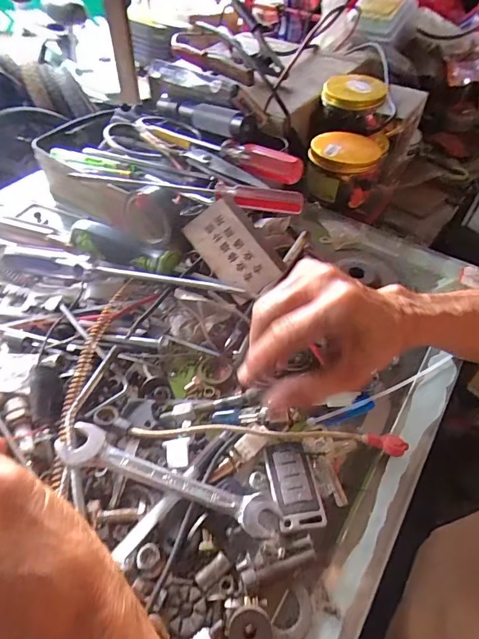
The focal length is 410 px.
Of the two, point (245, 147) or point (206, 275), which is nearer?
point (206, 275)

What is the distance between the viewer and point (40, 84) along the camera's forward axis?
2.012 meters

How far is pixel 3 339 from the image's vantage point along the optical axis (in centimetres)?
33.8

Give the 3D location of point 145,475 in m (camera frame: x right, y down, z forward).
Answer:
(-0.060, 0.100, 0.261)

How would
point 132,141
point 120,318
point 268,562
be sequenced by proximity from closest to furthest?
point 268,562, point 120,318, point 132,141

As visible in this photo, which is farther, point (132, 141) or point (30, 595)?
point (132, 141)

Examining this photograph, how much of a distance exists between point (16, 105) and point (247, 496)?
2334 mm

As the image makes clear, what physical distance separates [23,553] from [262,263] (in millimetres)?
266

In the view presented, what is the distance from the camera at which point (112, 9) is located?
20.28 inches

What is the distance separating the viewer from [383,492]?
28.8cm

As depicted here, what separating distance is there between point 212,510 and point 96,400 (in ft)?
0.410

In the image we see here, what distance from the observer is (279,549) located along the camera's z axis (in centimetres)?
25.3

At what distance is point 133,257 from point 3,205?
0.223 m

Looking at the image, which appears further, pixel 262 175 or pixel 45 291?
pixel 262 175

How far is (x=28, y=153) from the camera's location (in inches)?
86.35

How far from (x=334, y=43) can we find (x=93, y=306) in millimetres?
825

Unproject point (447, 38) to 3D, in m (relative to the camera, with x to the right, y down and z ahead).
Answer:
(0.478, -0.646, 0.935)

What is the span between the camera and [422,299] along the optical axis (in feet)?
1.027

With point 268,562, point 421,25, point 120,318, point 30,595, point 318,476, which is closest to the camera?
point 30,595

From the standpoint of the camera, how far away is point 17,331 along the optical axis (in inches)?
13.59

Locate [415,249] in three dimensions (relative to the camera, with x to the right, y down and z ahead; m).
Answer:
(0.203, -0.081, 0.470)

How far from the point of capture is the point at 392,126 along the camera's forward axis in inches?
23.84

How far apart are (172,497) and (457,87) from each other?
1.003 meters
